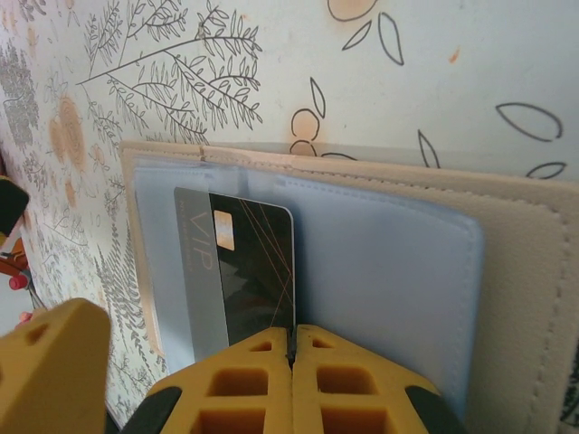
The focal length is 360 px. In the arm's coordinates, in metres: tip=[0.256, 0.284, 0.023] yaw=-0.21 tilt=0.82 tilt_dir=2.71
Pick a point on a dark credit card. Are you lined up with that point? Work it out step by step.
Dark credit card: pixel (254, 262)
Going straight down, the gripper lands at: (317, 331)
Gap right in the image: about -0.013 m
Gap up in the image: about 0.020 m
Image right, in the arm's axes = (cos(yaw), sin(yaw)) = (cos(-0.21), sin(-0.21)) = (0.978, -0.208)
Image up, in the arm's axes = (-sin(yaw), cos(yaw)) = (0.208, 0.978)
Move = gap right * image right + gap up * image up = -0.013 * (0.978, -0.208) + 0.020 * (0.208, 0.978) = (-0.009, 0.022) m
Goal = tip + move = (0.256, 0.284) + (-0.009, 0.022) = (0.247, 0.306) m
Length of the move = sqrt((-0.009)^2 + 0.022^2) = 0.024 m
Lined up (within 0.02 m)? 0.024 >= 0.02, so no
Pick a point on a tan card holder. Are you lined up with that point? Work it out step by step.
Tan card holder: pixel (534, 272)
Going straight down, the gripper lands at: (317, 331)
Gap right in the image: about 0.047 m
Gap up in the image: about 0.034 m
Image right, in the arm's axes = (cos(yaw), sin(yaw)) = (cos(-0.21), sin(-0.21)) = (0.978, -0.208)
Image up, in the arm's axes = (-sin(yaw), cos(yaw)) = (0.208, 0.978)
Move = gap right * image right + gap up * image up = 0.047 * (0.978, -0.208) + 0.034 * (0.208, 0.978) = (0.053, 0.023) m
Goal = tip + move = (0.256, 0.284) + (0.053, 0.023) = (0.309, 0.307) m
Length of the move = sqrt(0.053^2 + 0.023^2) = 0.058 m
Lined up (within 0.02 m)? 0.058 >= 0.02, so no
